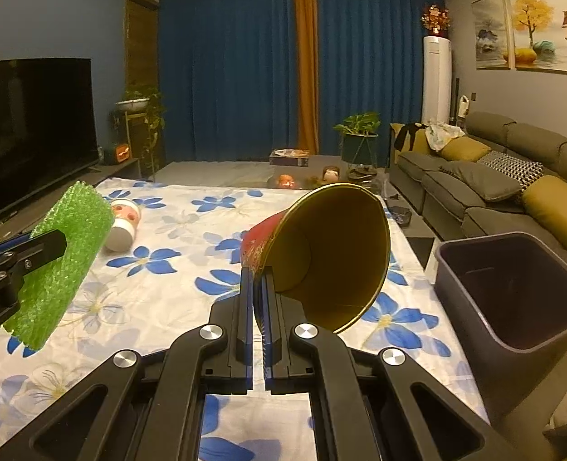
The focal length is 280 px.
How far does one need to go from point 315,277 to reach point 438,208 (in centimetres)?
184.0

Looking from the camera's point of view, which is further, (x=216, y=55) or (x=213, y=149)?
(x=213, y=149)

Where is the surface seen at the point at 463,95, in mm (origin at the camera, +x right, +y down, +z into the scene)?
(2146, -1481, 2479)

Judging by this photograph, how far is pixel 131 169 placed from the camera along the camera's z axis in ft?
6.589

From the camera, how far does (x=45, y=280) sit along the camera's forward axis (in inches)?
5.09

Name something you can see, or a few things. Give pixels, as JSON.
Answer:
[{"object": "grey sofa", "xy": [497, 223]}, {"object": "dark purple bin", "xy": [516, 289]}]

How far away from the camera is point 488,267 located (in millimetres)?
389

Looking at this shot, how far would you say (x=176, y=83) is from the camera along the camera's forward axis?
2.931 metres

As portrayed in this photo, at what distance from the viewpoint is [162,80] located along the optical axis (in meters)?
2.901

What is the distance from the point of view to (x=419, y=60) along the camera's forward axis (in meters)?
2.679

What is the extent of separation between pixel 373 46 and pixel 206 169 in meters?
2.497

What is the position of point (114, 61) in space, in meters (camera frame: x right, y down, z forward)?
(-1.540, -1.559, 1.893)

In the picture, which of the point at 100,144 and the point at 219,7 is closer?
the point at 100,144

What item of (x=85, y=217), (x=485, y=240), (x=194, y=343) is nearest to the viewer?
(x=194, y=343)

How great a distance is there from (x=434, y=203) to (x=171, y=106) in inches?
122.26

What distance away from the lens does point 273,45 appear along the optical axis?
273.2 cm

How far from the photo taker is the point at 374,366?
0.074 metres

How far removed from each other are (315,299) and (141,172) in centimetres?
246.0
